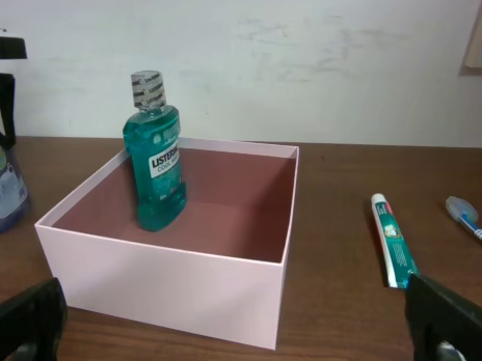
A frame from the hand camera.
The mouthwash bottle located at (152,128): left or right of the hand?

left

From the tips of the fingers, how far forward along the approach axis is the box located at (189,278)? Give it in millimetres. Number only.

116

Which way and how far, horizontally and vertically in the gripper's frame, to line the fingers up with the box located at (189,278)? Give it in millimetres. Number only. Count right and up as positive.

-27, -98

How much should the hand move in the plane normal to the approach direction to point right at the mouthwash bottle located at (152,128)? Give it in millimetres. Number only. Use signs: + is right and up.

-76, -28

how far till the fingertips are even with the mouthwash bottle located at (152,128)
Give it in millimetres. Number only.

253

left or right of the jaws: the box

left

